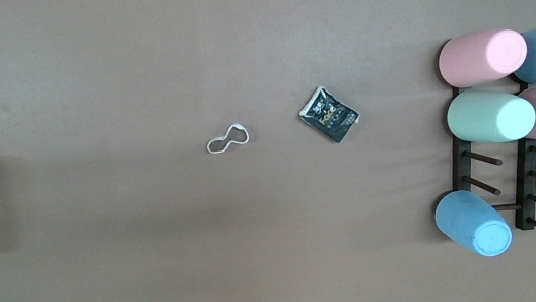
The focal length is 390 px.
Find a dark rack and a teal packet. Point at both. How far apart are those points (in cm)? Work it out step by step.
Dark rack: pixel (527, 198), depth ≈ 61.5 cm
Teal packet: pixel (324, 112), depth ≈ 59.1 cm
Gap across the image ≈ 35.0 cm
Depth gap = 61.5 − 59.1 = 2.4 cm
Total distance = √(gap across the image² + depth gap²) = √(35.0² + 2.4²) = 35.1 cm
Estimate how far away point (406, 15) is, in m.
0.582
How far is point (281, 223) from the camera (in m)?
0.637
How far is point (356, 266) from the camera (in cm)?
65.3
